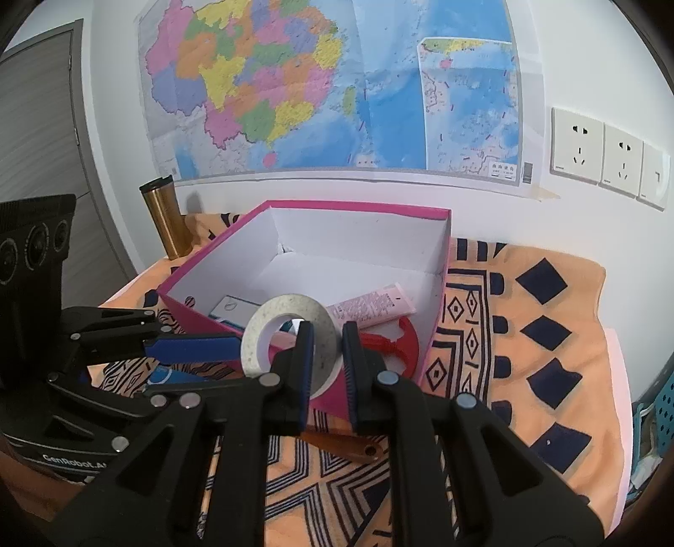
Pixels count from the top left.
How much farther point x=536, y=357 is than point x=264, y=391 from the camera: 140 mm.
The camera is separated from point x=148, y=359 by 297 mm.
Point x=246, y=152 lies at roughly 455 mm from the camera.
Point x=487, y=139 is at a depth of 251 mm.
